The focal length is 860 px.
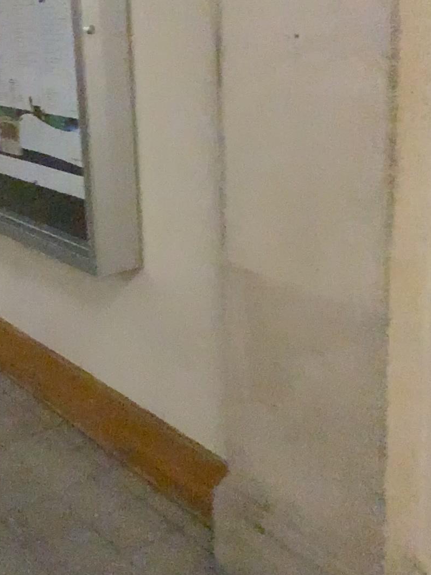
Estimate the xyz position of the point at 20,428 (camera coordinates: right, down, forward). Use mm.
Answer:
(-728, 526, 3245)

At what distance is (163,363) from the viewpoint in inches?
108

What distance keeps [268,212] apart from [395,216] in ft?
1.20

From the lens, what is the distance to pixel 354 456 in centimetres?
198

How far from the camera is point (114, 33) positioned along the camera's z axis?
2430mm

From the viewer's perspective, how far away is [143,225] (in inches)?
105

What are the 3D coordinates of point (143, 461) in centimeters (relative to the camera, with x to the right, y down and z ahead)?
(-24, 57, 290)

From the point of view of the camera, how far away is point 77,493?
2.81 metres

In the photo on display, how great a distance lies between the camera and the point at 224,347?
90.4 inches

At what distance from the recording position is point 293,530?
2.16m

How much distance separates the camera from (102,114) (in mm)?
2470

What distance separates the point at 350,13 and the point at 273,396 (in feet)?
3.07

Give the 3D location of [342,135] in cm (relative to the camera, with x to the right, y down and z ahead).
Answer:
(26, -31, 176)

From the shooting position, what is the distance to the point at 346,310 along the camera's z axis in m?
1.87
